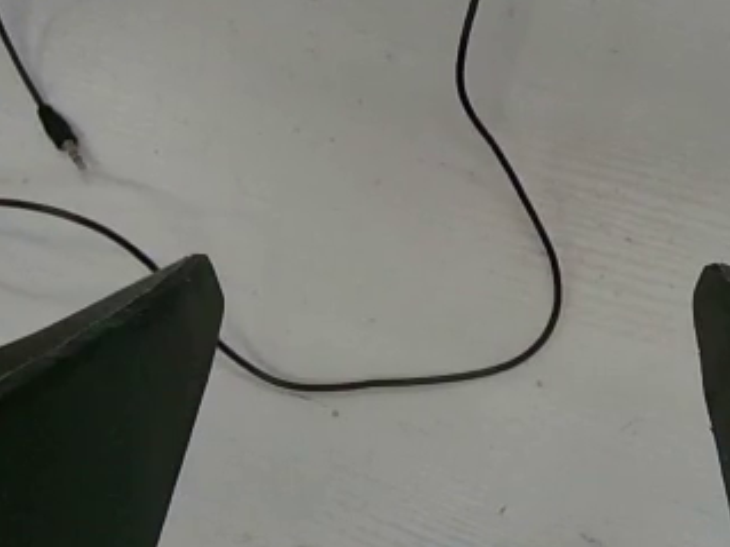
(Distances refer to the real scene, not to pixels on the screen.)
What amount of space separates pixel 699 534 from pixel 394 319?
124 millimetres

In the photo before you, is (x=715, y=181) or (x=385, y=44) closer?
(x=715, y=181)

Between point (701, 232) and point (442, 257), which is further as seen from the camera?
point (442, 257)

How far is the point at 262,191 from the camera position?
1.113ft

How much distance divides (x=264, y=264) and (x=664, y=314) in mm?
144

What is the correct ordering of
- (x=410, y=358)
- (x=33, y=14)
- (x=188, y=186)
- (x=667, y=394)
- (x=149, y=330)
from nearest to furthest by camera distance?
(x=149, y=330) < (x=667, y=394) < (x=410, y=358) < (x=188, y=186) < (x=33, y=14)

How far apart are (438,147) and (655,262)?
88mm

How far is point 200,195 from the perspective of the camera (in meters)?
0.346

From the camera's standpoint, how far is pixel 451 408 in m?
0.313

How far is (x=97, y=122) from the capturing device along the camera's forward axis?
36.0 centimetres

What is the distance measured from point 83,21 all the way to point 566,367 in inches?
9.13

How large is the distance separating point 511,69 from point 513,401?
0.118m

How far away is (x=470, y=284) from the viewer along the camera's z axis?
31.5cm

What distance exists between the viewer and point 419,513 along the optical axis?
1.026 ft

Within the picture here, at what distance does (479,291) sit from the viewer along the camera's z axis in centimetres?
31.4

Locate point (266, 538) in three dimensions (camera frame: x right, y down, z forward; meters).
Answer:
(-0.033, 0.091, 0.326)

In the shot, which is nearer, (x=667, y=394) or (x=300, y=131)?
(x=667, y=394)

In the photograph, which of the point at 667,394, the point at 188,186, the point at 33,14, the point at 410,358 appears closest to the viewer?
the point at 667,394

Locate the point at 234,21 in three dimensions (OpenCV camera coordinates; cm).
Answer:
(-5.0, -9.7, 34.9)

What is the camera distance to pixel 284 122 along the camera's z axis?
339mm

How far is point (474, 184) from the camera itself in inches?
12.53

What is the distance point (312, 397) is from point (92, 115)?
140mm

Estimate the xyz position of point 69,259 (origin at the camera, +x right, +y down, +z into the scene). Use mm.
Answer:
(-110, -6, 357)
